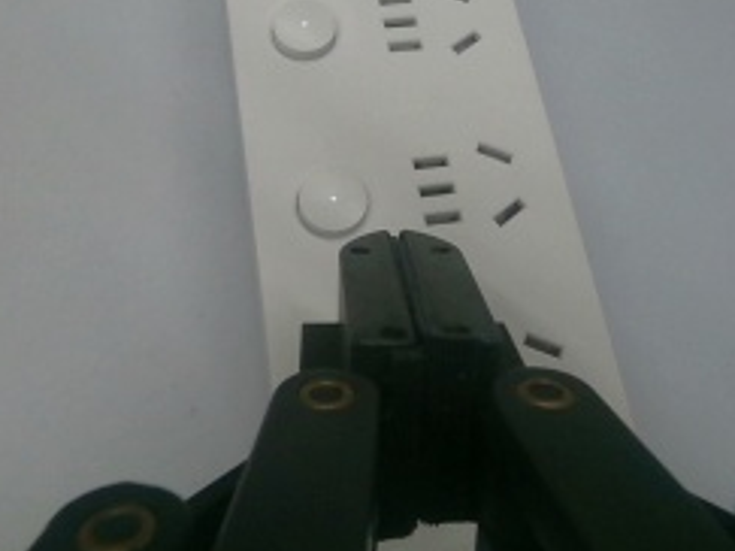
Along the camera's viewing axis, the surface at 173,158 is 165 mm out.
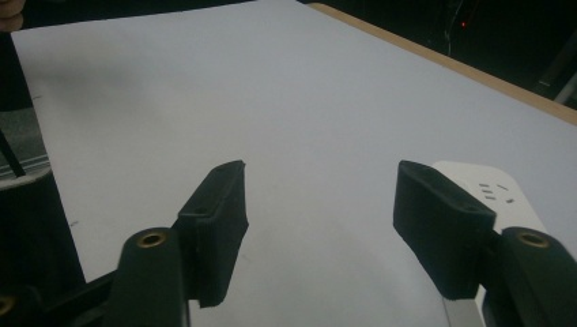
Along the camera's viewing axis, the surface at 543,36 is 1458 mm out.
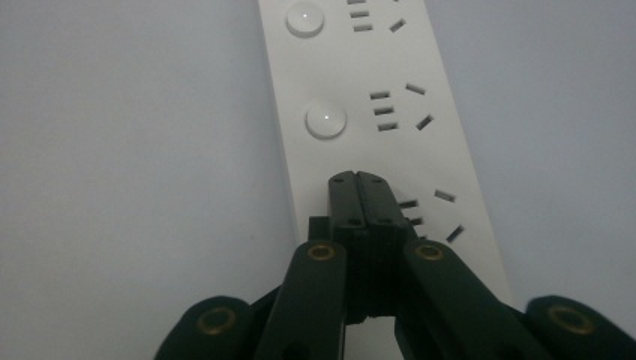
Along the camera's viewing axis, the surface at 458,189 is 113 mm out.
